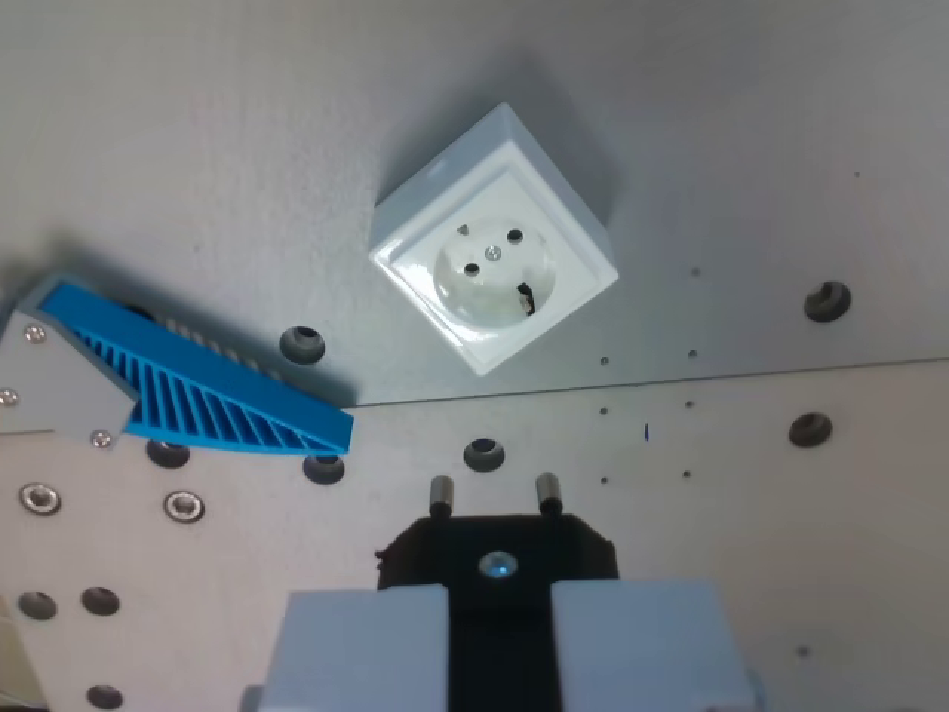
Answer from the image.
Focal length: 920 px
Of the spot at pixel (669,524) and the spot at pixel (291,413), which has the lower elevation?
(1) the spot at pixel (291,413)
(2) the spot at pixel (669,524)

2

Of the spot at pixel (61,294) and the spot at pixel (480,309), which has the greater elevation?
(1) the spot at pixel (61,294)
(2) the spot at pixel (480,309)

2

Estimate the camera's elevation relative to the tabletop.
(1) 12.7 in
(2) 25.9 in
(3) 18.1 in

1

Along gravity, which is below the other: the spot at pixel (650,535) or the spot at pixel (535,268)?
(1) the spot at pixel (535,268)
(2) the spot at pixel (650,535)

2

